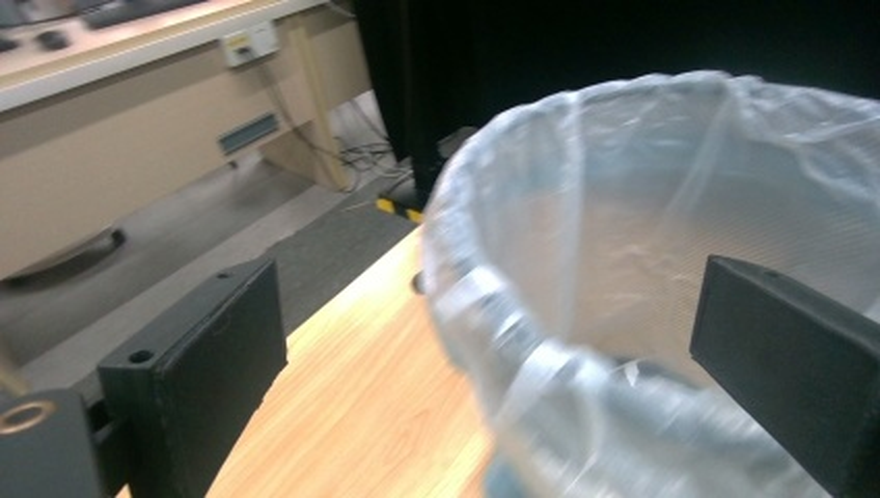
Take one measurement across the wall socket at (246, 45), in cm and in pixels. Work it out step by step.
Physical size ≈ 15.8 cm
Endpoints: (225, 53), (274, 35)
Size in the image = √((274 − 225)² + (53 − 35)²) = 52 px
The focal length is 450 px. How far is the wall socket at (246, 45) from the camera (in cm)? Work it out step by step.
Depth = focal length × physical size ÷ size in the image = 450 × 15.8 ÷ 52 = 136.7 cm
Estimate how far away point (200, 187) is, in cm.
199.3
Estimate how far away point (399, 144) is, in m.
1.653
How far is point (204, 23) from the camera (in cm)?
124.4
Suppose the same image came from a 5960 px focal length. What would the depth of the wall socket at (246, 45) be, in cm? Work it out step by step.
Depth = focal length × physical size ÷ size in the image = 5960 × 15.8 ÷ 52 = 1810.9 cm
